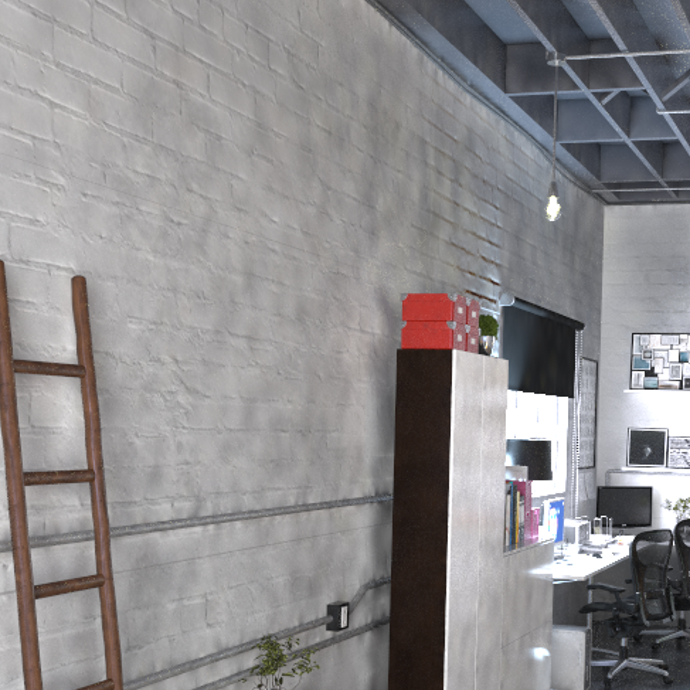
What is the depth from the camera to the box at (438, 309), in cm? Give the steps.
Opposite edges: (402, 306), (467, 308)
Real size across the line of sight ≈ 30.7 cm
Apparent size = √((467 − 402)² + (308 − 306)²) = 65 px
Focal length ≈ 1260 px
Distance from the camera = focal length × real size ÷ apparent size = 1260 × 30.7 ÷ 65 = 595.1 cm
